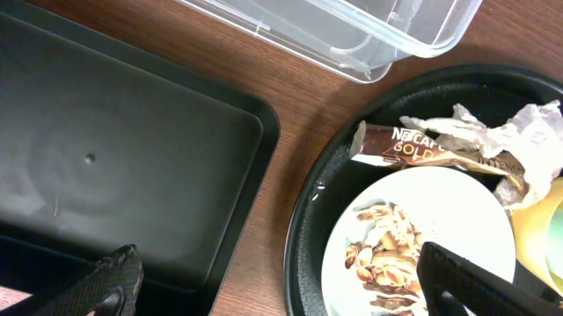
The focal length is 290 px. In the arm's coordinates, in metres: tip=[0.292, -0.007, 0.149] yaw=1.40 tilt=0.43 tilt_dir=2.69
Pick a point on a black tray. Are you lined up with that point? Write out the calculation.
Black tray: at (493, 88)
Going straight down, the gripper lands at: (259, 190)
Gap right in the picture ≈ 0.229 m
Gap up in the picture ≈ 0.096 m
Picture right, in the arm's axes = (cos(yaw), sin(yaw)) = (cos(1.40), sin(1.40)) = (0.170, 0.985)
Picture up, in the arm's axes = (-sin(yaw), cos(yaw)) = (-0.985, 0.170)
Move = gap right · picture right + gap up · picture up = 0.229 · (0.170, 0.985) + 0.096 · (-0.985, 0.170) = (-0.056, 0.242) m
Goal = tip + move = (0.292, -0.007) + (-0.056, 0.242) = (0.236, 0.235) m
Distance to move = √((-0.056)² + 0.242²) = 0.248 m
Lined up (within 0.02 m)? 0.248 ≥ 0.02, so no
